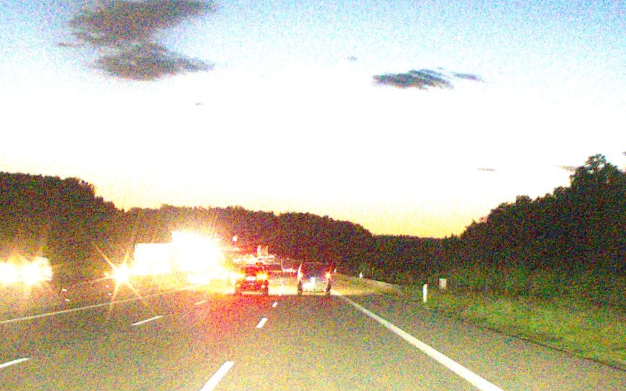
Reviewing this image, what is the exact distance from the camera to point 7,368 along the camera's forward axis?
56.2 ft

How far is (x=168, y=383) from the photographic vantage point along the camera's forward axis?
1525cm

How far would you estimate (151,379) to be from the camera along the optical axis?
15.9 meters

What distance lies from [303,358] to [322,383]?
4.60 meters

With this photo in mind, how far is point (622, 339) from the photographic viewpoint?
26.0 metres

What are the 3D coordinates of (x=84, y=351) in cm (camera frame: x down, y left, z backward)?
(286, 439, -2115)

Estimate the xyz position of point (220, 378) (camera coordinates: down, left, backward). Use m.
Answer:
(2.58, 1.37, -16.17)

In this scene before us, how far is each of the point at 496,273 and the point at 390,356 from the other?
194ft

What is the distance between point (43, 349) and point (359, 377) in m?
7.68

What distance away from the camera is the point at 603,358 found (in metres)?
22.0

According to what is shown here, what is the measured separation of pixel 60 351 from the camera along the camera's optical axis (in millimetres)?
20933

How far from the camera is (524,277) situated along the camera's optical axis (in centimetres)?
6577

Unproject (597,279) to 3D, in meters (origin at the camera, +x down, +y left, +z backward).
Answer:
(3.63, -12.84, -49.04)

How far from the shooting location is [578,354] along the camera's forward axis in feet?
74.0

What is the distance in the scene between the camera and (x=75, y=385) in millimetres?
14836
